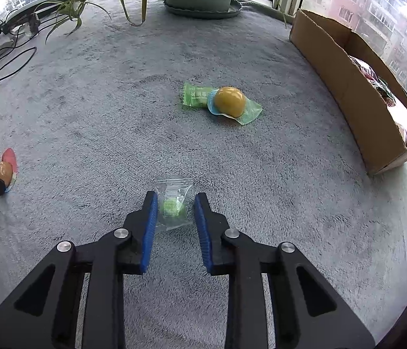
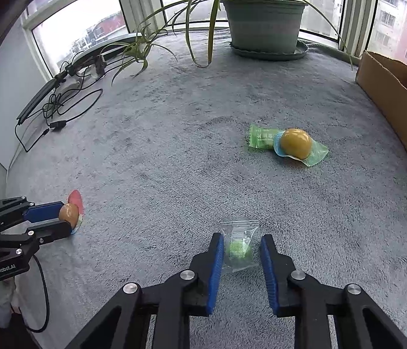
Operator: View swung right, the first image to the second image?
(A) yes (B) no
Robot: B
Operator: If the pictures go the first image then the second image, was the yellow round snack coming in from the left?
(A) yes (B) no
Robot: A
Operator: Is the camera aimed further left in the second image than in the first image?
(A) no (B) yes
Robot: B
